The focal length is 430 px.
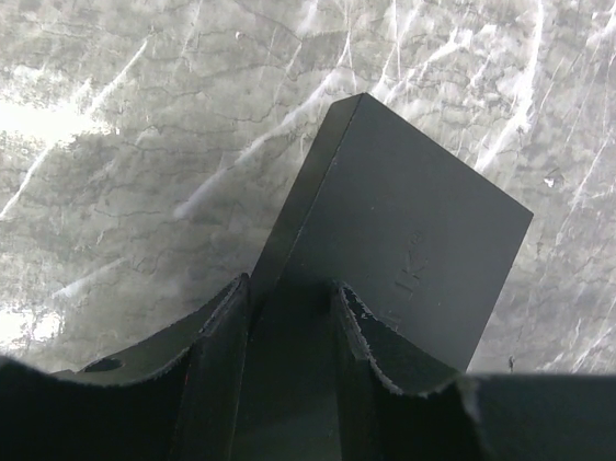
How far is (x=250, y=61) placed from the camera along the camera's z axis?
154 mm

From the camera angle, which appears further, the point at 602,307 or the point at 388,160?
the point at 602,307

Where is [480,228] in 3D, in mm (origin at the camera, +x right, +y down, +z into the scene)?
(71, -1, 177)

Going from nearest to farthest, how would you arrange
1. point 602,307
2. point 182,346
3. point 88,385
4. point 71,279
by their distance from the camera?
point 88,385, point 182,346, point 71,279, point 602,307

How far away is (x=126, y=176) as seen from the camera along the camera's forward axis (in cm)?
14.2

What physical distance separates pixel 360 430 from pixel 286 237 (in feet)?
0.291

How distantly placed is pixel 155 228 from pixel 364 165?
7.6cm

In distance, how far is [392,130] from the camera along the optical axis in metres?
0.157

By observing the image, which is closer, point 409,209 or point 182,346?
point 182,346

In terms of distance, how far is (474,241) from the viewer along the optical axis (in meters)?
0.176

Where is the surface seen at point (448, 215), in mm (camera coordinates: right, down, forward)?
(55, -6, 169)

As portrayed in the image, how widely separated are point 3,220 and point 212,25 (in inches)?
3.61

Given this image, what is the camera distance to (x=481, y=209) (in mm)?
176

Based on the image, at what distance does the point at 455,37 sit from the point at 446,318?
0.124m

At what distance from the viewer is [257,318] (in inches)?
5.70

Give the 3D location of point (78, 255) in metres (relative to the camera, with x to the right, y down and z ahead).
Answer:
(-0.075, 0.008, 0.139)

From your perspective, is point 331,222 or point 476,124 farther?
point 476,124

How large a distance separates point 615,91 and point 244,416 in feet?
0.869

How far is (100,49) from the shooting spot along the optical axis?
13.4 centimetres

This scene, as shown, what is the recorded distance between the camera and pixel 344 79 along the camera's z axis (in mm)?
171

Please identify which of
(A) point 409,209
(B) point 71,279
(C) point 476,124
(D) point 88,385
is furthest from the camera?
(C) point 476,124

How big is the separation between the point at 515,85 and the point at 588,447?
8.58 inches

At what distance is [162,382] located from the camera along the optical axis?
62mm
